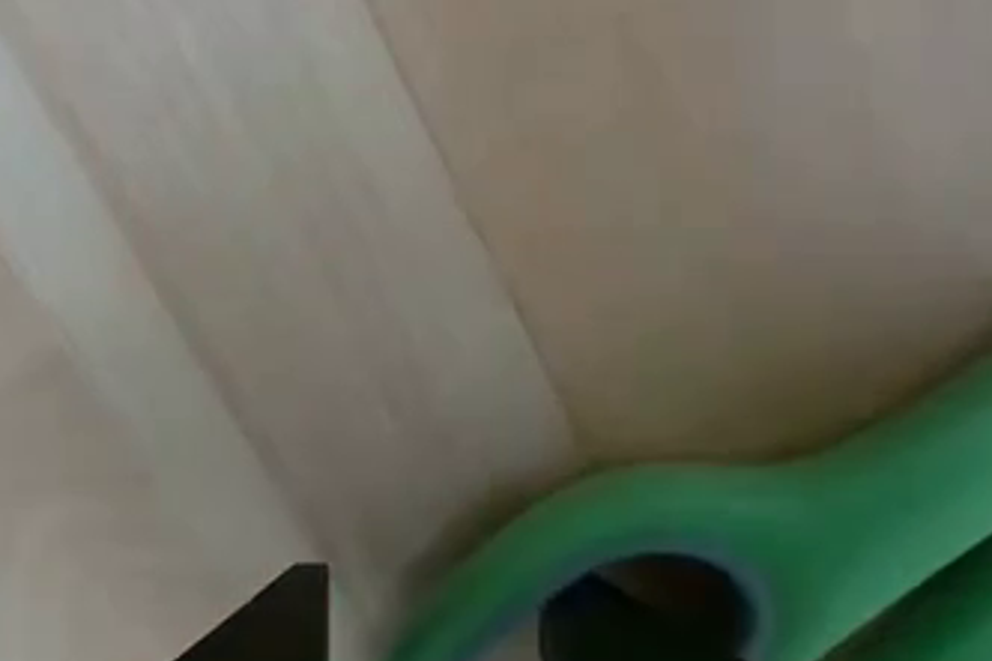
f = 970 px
(1) need the TCP aimed at the green-handled scissors located at (888, 539), camera frame up or down?
Solution: Up.
(2) Is the gripper to the left of the green-handled scissors located at (888, 539) in the image? Yes or no?
Solution: Yes.
